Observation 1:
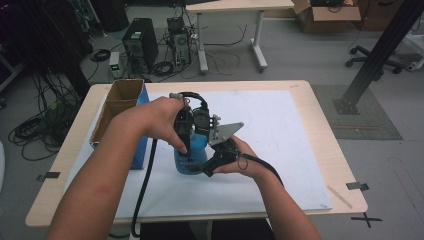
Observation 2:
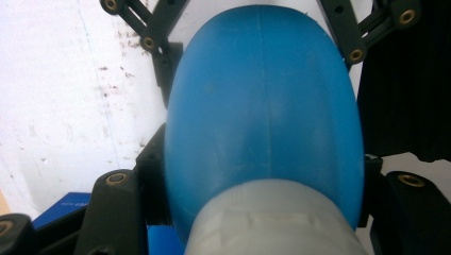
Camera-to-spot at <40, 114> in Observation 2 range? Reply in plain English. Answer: The distance between the lens and the spot at <40, 114> in Observation 2 is 0.299 m.
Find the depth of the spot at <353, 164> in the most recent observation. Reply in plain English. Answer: The picture puts the spot at <353, 164> in the most recent observation at a depth of 0.068 m.
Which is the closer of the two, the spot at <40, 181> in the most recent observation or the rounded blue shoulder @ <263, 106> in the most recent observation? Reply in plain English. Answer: Measured from the camera, the closer of the spot at <40, 181> in the most recent observation and the rounded blue shoulder @ <263, 106> in the most recent observation is the rounded blue shoulder @ <263, 106> in the most recent observation.
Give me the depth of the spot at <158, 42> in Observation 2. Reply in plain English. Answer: The depth at the spot at <158, 42> in Observation 2 is 0.096 m.
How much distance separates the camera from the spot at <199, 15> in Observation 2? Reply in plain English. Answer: In camera coordinates, the spot at <199, 15> in Observation 2 has a depth of 0.238 m.
